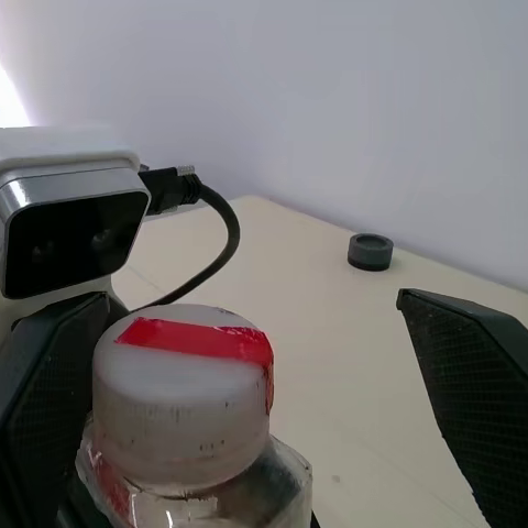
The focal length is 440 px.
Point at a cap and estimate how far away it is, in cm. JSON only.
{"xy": [184, 374], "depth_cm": 8.5}
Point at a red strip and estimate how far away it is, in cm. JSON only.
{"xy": [242, 343], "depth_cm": 9.2}
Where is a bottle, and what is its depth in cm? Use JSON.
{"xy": [178, 451], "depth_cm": 8.3}
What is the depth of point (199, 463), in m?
0.083
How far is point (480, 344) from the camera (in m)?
0.073
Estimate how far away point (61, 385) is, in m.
0.073
